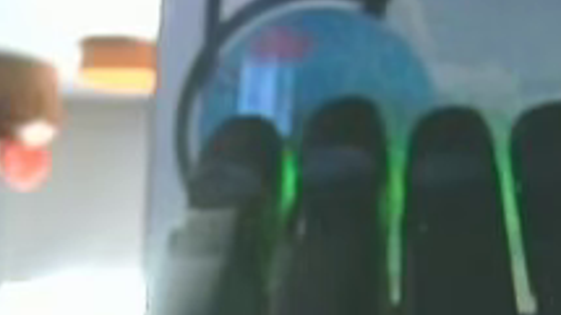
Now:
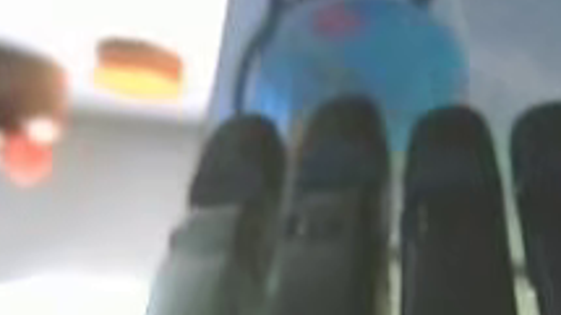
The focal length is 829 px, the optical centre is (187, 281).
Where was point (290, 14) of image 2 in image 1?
[230, 36]
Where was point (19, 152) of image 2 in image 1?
[15, 158]
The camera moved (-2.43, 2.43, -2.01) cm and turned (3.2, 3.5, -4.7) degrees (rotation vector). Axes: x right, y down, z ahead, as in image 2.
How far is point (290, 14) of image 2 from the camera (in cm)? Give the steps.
Match in image 1: (230, 36)
Lens distortion: small
Corrected for the turn = (230, 36) rotated by (-3.2, -3.5, 4.7) degrees = (197, 88)
Parallax in x = 197 − 290 = -93 px
Pixels from centre = 197 − 187 = 10 px
Depth = (focal length × move right − pixels from centre × move ahead) / parallax = (829 × (-2.43) − 10 × (-2.01)) / (-93) = (-2014.47 − (-20.1)) / (-93) = -1994.37 / (-93) = 21.4 cm
